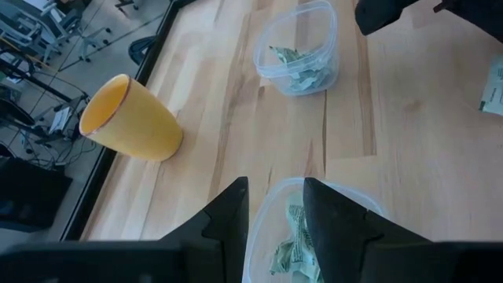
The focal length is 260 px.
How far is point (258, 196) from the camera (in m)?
0.253
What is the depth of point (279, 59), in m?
0.259
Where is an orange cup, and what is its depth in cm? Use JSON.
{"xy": [128, 122], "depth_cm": 28.2}
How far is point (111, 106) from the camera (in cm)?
32.3
